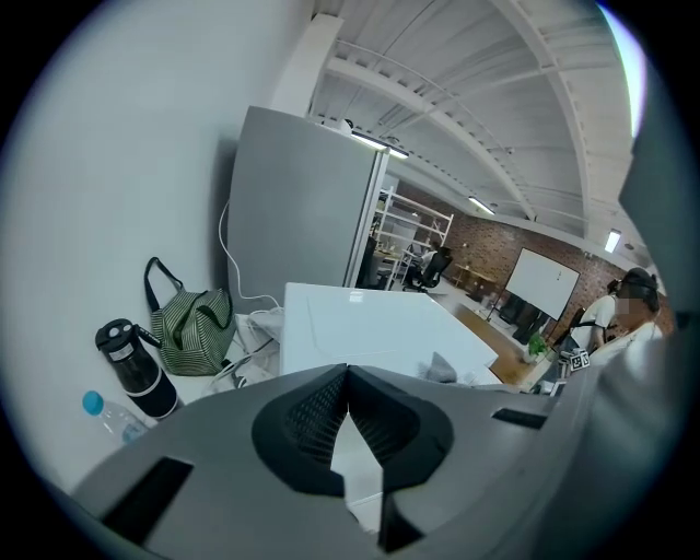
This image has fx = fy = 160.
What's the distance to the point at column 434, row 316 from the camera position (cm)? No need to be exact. 36 cm.
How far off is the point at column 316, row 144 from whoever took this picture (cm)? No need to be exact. 49 cm.
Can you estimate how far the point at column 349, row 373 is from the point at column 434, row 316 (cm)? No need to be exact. 34 cm.
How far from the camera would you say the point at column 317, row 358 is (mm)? 197 mm.
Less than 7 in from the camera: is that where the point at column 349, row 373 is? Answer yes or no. Yes.
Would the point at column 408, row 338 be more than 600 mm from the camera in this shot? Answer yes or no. No.
